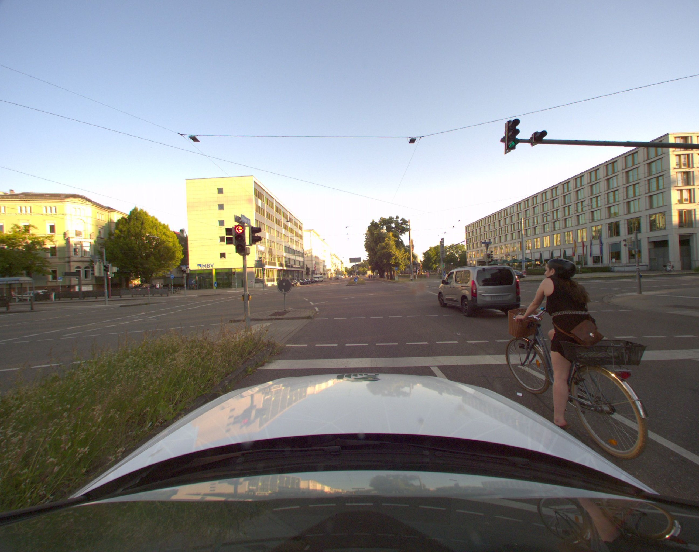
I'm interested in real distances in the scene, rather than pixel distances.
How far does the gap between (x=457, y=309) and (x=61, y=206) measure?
211ft

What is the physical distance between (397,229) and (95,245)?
6238 centimetres

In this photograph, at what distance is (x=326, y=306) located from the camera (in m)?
13.6

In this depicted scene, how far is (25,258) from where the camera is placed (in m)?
39.4

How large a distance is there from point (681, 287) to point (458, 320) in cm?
1885

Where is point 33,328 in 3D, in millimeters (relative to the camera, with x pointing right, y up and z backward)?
(-14678, -2441, -11975)

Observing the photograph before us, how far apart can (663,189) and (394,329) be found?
65.9 metres

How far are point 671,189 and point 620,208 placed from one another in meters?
8.73

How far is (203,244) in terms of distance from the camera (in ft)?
175

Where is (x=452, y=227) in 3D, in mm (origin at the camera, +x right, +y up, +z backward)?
(8736, 4141, -23175)

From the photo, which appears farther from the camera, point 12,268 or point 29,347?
point 12,268

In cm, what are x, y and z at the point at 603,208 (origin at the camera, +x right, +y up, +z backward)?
(5331, 1398, -5585)

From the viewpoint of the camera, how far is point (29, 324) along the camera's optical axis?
13357mm

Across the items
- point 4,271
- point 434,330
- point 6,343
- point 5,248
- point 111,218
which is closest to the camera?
point 434,330

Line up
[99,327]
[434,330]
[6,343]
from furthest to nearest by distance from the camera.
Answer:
[99,327] → [6,343] → [434,330]

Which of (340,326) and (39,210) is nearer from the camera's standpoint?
(340,326)

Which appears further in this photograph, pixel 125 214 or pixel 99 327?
pixel 125 214

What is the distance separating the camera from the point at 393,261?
2288 inches

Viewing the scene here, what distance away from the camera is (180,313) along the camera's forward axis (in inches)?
564

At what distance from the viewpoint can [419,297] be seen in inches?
653

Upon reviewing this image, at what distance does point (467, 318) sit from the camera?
29.7 ft

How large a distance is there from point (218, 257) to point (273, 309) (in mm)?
46591

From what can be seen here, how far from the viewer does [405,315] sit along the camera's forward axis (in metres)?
10.2
